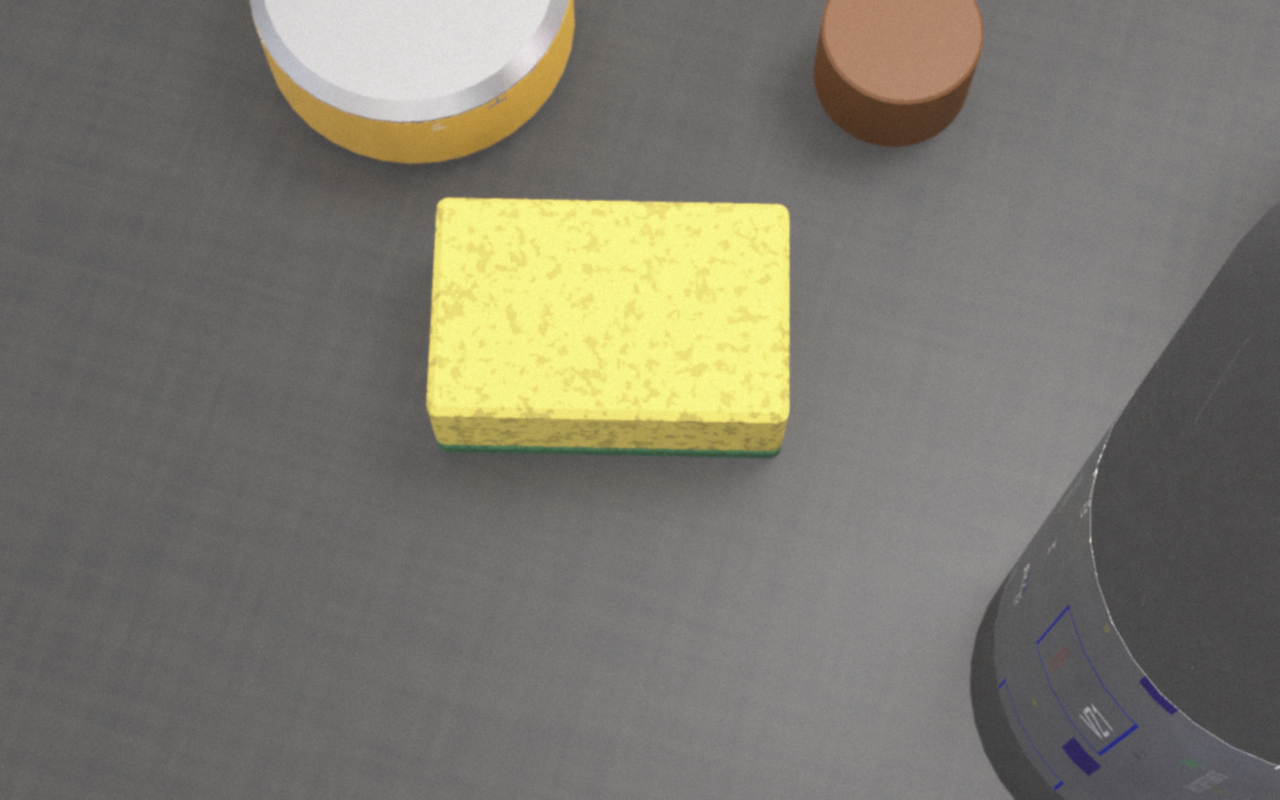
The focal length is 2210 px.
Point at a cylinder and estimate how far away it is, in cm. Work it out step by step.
Location: (896, 66)
Edges: (814, 73), (973, 73)
Size in the image = 973 - 814 = 159 px
True size ≈ 4.3 cm
Depth = focal length × true size / size in the image = 2210 × 4.3 / 159 = 59.8 cm
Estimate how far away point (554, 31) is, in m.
0.576
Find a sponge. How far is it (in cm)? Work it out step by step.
Location: (610, 328)
Edges: (431, 324), (788, 331)
Size in the image = √((788 - 431)² + (331 - 324)²) = 357 px
True size ≈ 8.8 cm
Depth = focal length × true size / size in the image = 2210 × 8.8 / 357 = 54.5 cm
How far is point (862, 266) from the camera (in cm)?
59.0
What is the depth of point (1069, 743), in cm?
47.2
